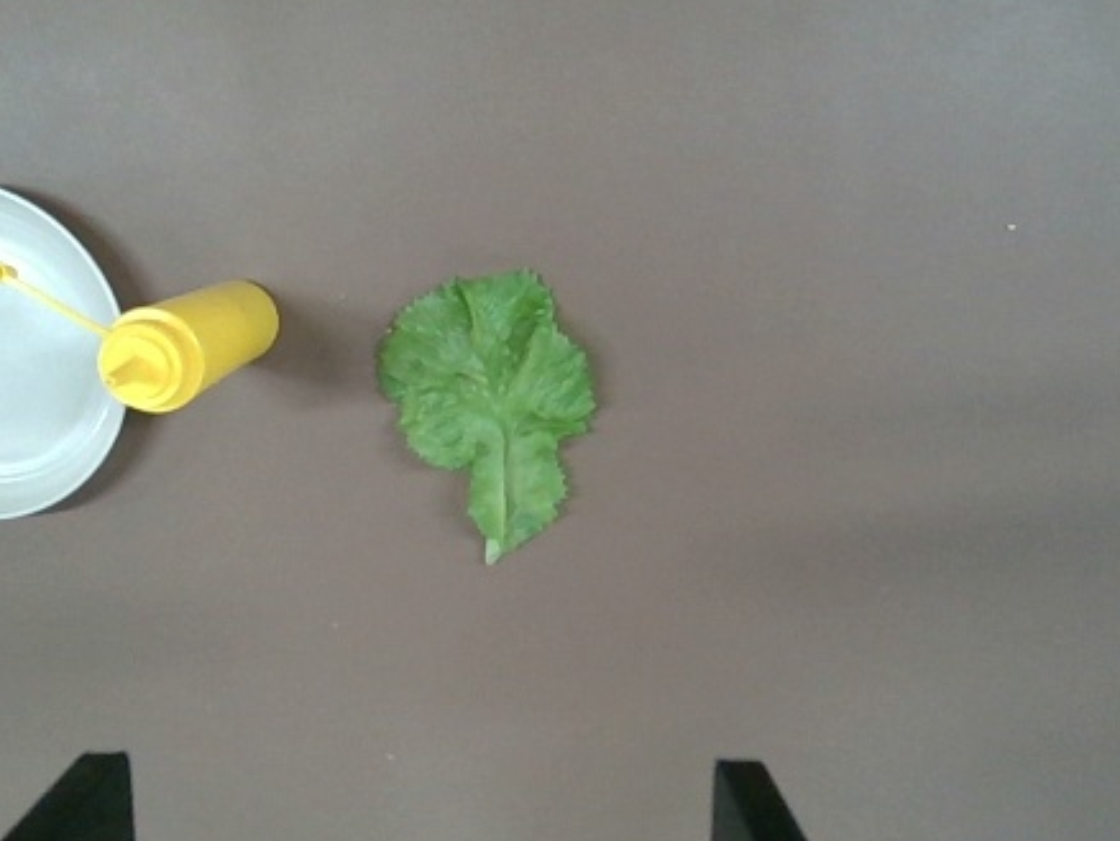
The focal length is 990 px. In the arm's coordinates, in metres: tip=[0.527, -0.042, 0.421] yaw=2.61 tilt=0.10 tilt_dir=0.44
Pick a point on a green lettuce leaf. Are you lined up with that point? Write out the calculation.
Green lettuce leaf: at (487, 382)
Going straight down, the gripper lands at: (510, 388)
Error right in the picture ≈ -0.013 m
Error up in the picture ≈ 0.004 m
Picture right, in the arm's axes = (cos(yaw), sin(yaw)) = (cos(2.61), sin(2.61)) = (-0.862, 0.507)
Picture up, in the arm's axes = (-sin(yaw), cos(yaw)) = (-0.507, -0.862)
Move = error right × picture right + error up × picture up = -0.013 × (-0.862, 0.507) + 0.004 × (-0.507, -0.862) = (0.009, -0.010) m
Goal = tip + move = (0.527, -0.042) + (0.009, -0.010) = (0.536, -0.052) m
Distance to move = √(0.009² + (-0.010)²) = 0.013 m
Lined up (within 0.02 m)? 0.013 < 0.02, so yes
